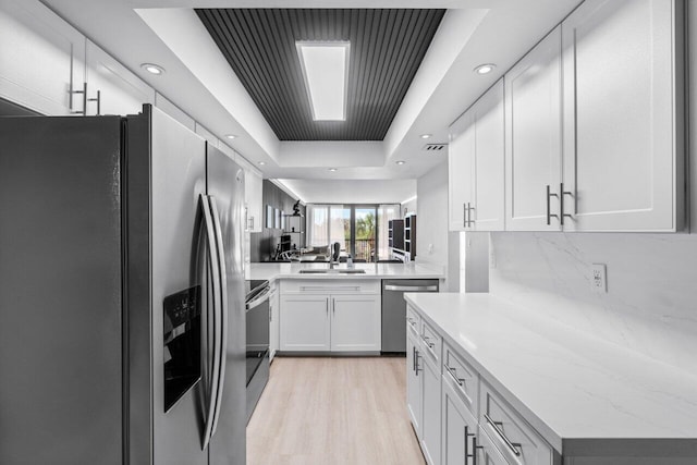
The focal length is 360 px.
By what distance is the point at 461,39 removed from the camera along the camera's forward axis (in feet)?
5.30

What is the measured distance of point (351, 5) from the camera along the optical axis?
135 centimetres

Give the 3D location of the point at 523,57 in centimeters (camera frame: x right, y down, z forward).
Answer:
(79, -80, 162)

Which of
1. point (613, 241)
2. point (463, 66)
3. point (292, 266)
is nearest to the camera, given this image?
point (613, 241)

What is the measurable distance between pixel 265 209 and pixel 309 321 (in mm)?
2372

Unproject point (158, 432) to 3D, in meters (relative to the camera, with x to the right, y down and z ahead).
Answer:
(-0.50, 0.53, 0.95)

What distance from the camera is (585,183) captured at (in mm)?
1186

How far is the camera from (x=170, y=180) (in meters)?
1.01

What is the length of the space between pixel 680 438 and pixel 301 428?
2.18 m

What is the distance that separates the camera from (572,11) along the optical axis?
4.21 feet

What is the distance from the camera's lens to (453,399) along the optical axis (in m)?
1.52

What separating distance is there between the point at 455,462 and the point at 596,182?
1.22 metres

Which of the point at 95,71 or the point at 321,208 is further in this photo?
the point at 321,208

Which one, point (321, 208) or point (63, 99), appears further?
point (321, 208)

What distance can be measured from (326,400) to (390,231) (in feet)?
23.2

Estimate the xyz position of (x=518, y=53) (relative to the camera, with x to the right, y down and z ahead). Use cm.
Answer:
(77, -80, 161)

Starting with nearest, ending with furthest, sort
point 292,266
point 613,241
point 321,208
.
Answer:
point 613,241 → point 292,266 → point 321,208

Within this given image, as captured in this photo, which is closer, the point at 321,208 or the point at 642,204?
the point at 642,204

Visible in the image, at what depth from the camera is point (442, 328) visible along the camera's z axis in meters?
1.67

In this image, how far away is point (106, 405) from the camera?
0.92m

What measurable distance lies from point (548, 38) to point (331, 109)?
2.03 metres

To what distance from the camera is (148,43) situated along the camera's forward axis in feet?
5.08

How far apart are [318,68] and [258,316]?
1.93 metres
